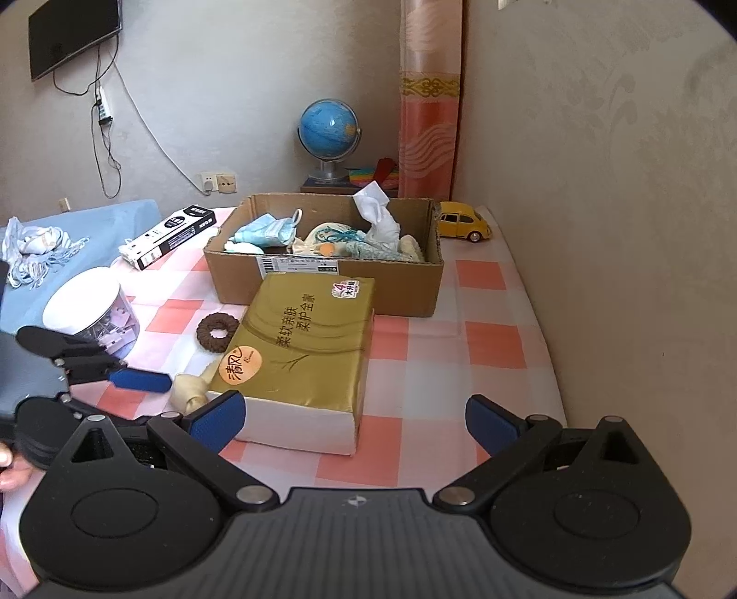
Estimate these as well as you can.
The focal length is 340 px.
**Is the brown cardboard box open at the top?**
Yes, the brown cardboard box is open at the top.

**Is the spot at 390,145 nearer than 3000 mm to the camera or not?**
Yes.

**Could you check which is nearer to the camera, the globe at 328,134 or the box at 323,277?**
the box

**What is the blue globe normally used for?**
Finding places on Earth

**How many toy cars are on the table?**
One toy car

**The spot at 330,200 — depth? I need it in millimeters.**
That's 392 mm.

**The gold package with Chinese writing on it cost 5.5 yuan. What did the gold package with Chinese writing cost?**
The gold package cost 5.5 yuan.

